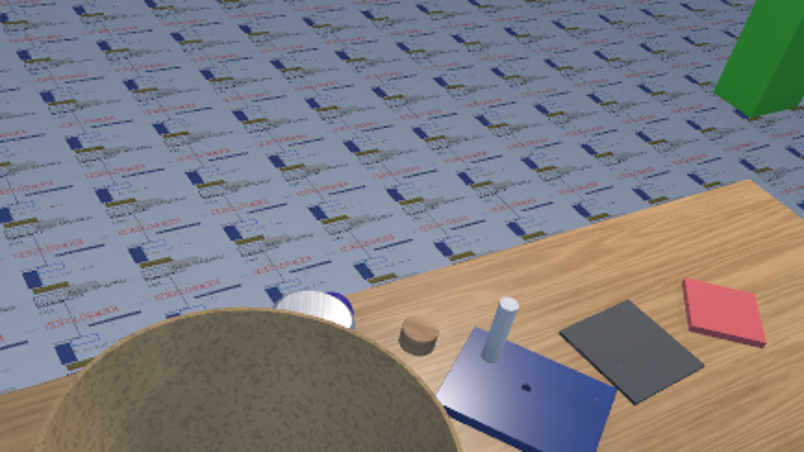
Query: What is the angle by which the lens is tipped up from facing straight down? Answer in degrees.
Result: 53
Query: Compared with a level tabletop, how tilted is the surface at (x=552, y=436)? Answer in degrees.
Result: 0
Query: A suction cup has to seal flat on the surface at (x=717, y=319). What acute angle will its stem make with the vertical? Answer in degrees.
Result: 0
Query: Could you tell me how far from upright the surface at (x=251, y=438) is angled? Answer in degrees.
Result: 17
